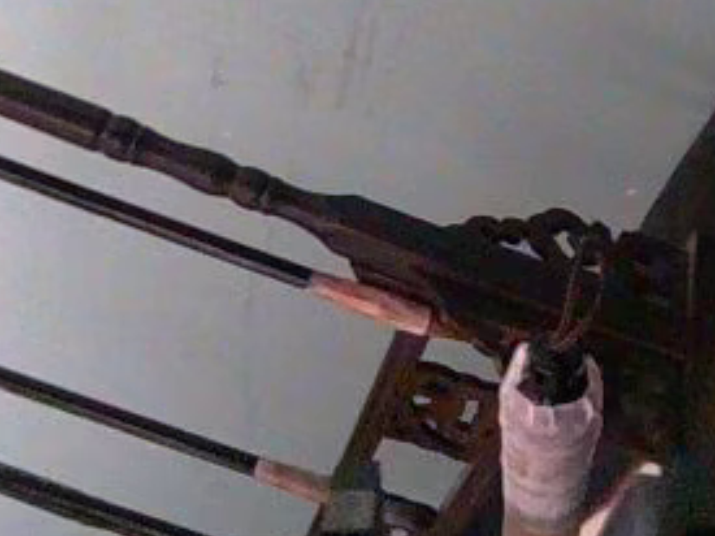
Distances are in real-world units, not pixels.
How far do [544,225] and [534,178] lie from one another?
17.6 cm

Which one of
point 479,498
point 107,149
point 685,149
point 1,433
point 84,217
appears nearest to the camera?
point 107,149

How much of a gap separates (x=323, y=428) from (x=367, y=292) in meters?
0.42

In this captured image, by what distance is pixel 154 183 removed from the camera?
22.46 inches

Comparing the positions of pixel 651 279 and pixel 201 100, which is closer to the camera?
pixel 651 279

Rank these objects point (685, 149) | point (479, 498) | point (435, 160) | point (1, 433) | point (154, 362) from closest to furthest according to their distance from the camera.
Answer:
point (479, 498) → point (685, 149) → point (435, 160) → point (154, 362) → point (1, 433)

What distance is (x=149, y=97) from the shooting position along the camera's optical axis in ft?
1.72

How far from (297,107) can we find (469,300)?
0.23 m

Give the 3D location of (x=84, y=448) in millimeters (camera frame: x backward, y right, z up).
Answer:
(-832, -208, -138)

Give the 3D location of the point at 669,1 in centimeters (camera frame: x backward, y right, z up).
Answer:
(-40.4, 12.8, 11.0)

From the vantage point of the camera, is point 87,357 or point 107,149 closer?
point 107,149

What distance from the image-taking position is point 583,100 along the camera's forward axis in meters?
0.46

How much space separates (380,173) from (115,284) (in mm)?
215

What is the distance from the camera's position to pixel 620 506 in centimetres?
23.9

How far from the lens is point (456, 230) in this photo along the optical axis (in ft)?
1.02

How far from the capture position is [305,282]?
1.030 ft

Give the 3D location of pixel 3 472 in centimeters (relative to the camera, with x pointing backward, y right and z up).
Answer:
(-48.0, -15.4, -8.9)

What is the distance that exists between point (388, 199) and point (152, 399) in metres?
0.29

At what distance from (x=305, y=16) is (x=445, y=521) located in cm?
22.6

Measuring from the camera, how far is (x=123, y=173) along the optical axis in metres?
0.57

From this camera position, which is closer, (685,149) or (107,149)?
(107,149)

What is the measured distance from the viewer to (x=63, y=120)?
305 millimetres

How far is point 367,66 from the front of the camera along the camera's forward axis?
47.2 centimetres
